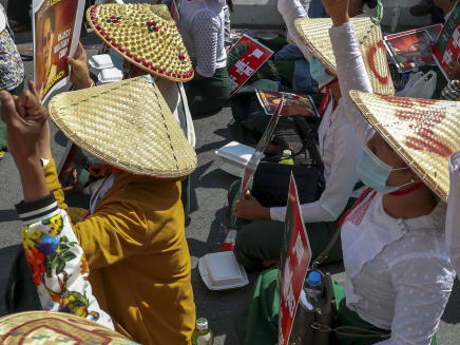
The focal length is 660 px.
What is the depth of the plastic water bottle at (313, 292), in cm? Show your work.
Edges: (316, 269), (313, 309)
Physical size ≈ 17.2 cm
Size in the image = √((316 - 313)² + (309 - 269)²) = 40 px
Depth = focal length × physical size / size in the image = 660 × 17.2 / 40 = 283.8 cm
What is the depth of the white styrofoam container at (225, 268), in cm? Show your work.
Edges: (198, 272), (246, 272)
Physical size ≈ 28.1 cm
Size in the image = 246 - 198 = 48 px
Depth = focal length × physical size / size in the image = 660 × 28.1 / 48 = 386.4 cm
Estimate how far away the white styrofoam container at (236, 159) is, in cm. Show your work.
Edges: (214, 151), (247, 164)
Physical size ≈ 26.9 cm
Size in the image = √((247 - 214)² + (164 - 151)²) = 35 px
Depth = focal length × physical size / size in the image = 660 × 26.9 / 35 = 507.3 cm
